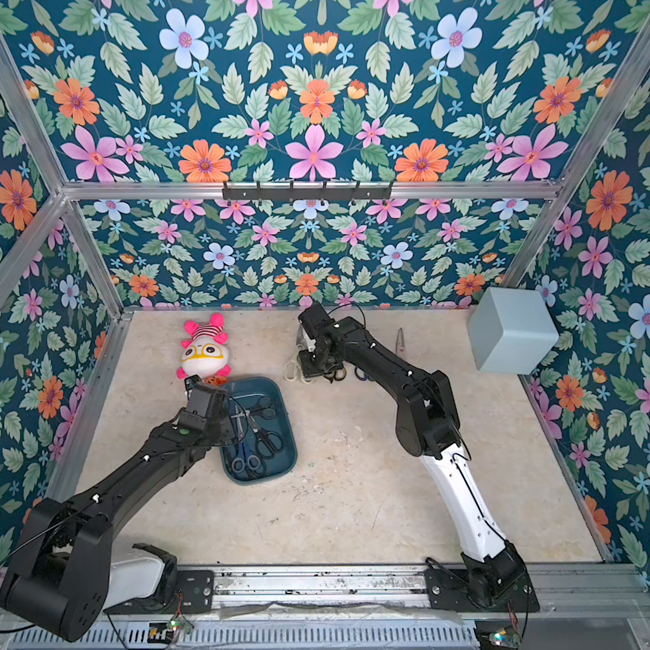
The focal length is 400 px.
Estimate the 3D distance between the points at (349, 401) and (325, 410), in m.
0.074
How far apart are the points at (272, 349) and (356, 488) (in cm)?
43.6
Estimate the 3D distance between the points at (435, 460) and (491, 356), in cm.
48.6
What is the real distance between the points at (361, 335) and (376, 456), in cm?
32.5
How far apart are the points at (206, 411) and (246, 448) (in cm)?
26.2
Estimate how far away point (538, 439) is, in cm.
95.9
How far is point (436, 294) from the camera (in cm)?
123.6
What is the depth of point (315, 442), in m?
0.954
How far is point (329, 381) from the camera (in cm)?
105.6
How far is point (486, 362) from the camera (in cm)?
103.6
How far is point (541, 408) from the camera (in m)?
1.065
